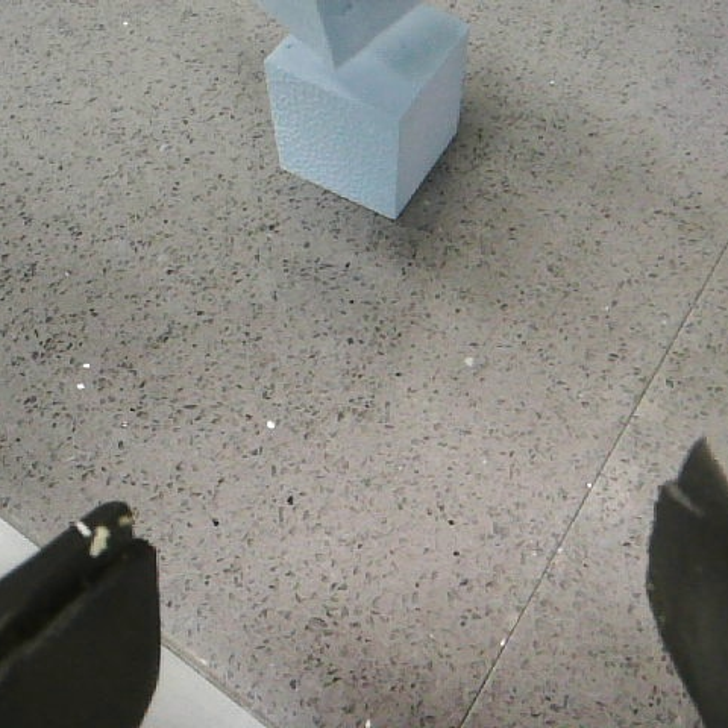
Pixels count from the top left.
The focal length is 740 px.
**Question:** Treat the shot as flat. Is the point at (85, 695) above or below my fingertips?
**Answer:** below

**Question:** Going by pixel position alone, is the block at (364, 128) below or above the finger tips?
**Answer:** above

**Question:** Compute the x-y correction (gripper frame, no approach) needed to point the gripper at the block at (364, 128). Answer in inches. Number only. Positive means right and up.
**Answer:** (-0.3, 2.0)

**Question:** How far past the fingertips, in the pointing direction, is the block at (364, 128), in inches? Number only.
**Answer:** 7.7

